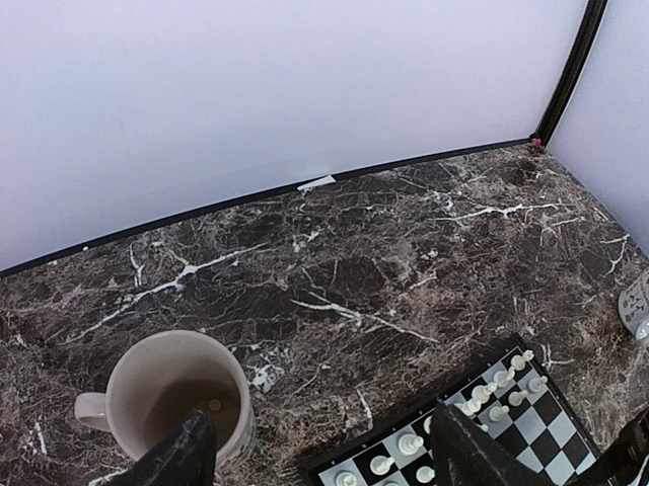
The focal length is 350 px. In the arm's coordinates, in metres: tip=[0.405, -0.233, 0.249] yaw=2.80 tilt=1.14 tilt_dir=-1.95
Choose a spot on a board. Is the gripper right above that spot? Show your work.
Board: pixel (542, 432)
Going straight down, the gripper lands at: (304, 473)
Offset right in the picture: about 0.245 m
Offset up in the picture: about 0.010 m
Picture right, in the arm's axes = (cos(yaw), sin(yaw)) = (cos(2.80), sin(2.80)) = (-0.942, 0.335)
Picture up, in the arm's axes = (-sin(yaw), cos(yaw)) = (-0.335, -0.942)
Move = offset right * picture right + offset up * picture up = 0.245 * (-0.942, 0.335) + 0.010 * (-0.335, -0.942) = (-0.234, 0.073) m
Goal = tip + move = (0.405, -0.233) + (-0.234, 0.073) = (0.171, -0.160) m
Distance to move = sqrt((-0.234)^2 + 0.073^2) = 0.245 m
Lined up (within 0.02 m)? 0.245 >= 0.02, so no
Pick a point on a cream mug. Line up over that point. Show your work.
Cream mug: pixel (174, 374)
Going straight down, the gripper lands at: (304, 473)
Offset right in the picture: about -0.101 m
Offset up in the picture: about 0.063 m
Picture right, in the arm's axes = (cos(yaw), sin(yaw)) = (cos(2.80), sin(2.80)) = (-0.942, 0.335)
Picture up, in the arm's axes = (-sin(yaw), cos(yaw)) = (-0.335, -0.942)
Move = offset right * picture right + offset up * picture up = -0.101 * (-0.942, 0.335) + 0.063 * (-0.335, -0.942) = (0.074, -0.093) m
Goal = tip + move = (0.405, -0.233) + (0.074, -0.093) = (0.479, -0.326) m
Distance to move = sqrt(0.074^2 + (-0.093)^2) = 0.119 m
Lined up before moving (within 0.02 m)? 0.119 >= 0.02, so no
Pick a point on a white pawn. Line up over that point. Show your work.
White pawn: pixel (497, 414)
Going straight down, the gripper lands at: (304, 473)
Offset right in the picture: about 0.191 m
Offset up in the picture: about 0.039 m
Picture right, in the arm's axes = (cos(yaw), sin(yaw)) = (cos(2.80), sin(2.80)) = (-0.942, 0.335)
Picture up, in the arm's axes = (-sin(yaw), cos(yaw)) = (-0.335, -0.942)
Move = offset right * picture right + offset up * picture up = 0.191 * (-0.942, 0.335) + 0.039 * (-0.335, -0.942) = (-0.193, 0.027) m
Goal = tip + move = (0.405, -0.233) + (-0.193, 0.027) = (0.212, -0.206) m
Distance to move = sqrt((-0.193)^2 + 0.027^2) = 0.195 m
Lined up before moving (within 0.02 m)? 0.195 >= 0.02, so no
